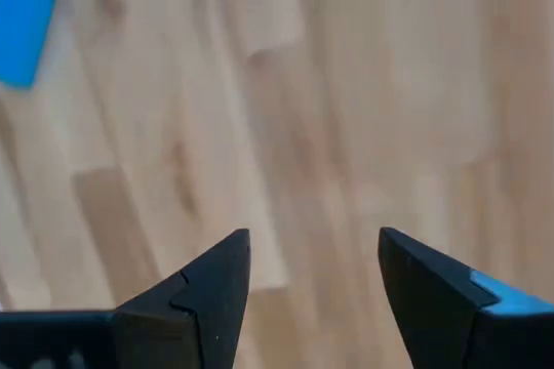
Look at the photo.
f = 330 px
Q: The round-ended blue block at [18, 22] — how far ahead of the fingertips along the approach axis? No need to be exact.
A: around 12 cm
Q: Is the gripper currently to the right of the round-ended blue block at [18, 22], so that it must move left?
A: yes
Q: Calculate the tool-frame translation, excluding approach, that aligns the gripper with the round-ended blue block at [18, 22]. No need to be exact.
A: 17 cm left, 8 cm up
